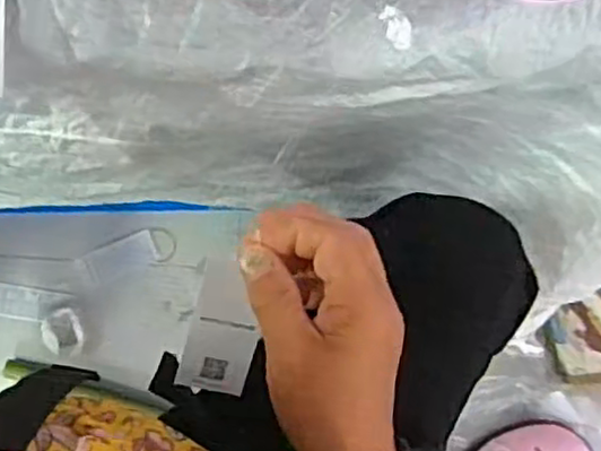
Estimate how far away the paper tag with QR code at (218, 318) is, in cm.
49.0
